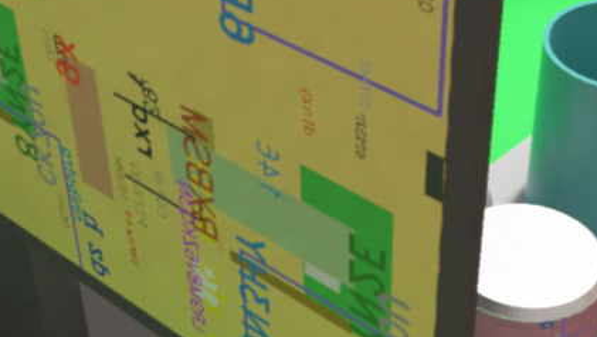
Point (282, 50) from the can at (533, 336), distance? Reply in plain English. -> It's about 23.3 cm.
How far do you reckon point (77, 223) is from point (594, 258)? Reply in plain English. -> Roughly 22.7 cm.
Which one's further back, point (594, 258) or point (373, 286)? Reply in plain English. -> Point (594, 258) is deeper.
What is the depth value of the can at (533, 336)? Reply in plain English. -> Roughly 55.0 cm.
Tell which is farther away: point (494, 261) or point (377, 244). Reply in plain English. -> That would be point (494, 261).
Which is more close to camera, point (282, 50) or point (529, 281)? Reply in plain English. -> Point (282, 50) is nearer.
